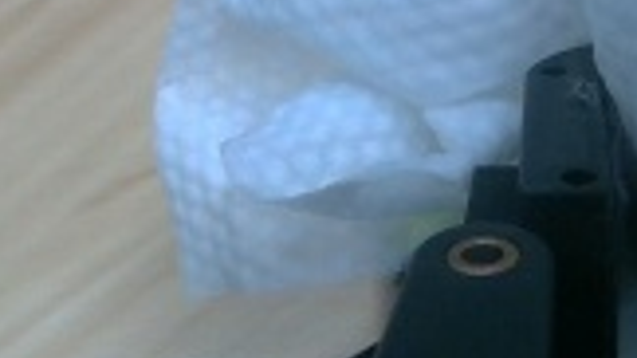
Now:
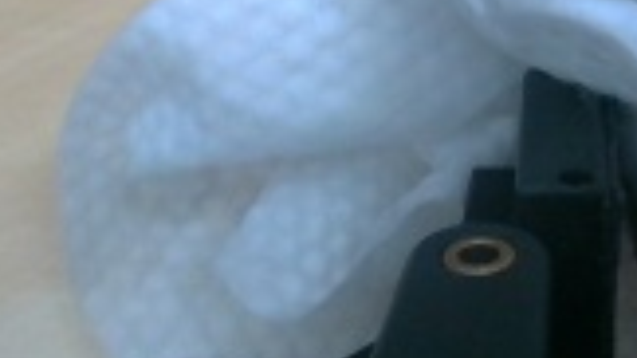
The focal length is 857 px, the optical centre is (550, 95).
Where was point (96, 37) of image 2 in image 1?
out of view
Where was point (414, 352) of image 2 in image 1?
on the gripper
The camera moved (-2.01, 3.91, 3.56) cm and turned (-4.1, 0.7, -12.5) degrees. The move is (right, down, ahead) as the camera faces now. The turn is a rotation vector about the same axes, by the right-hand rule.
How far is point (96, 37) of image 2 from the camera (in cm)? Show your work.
Same point in image 1: out of view, so can't triangulate
Depth ~ 12.5 cm
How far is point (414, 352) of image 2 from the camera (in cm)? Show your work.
Same point in image 1: it moves with the camera, so can't triangulate
Depth ~ 5.9 cm
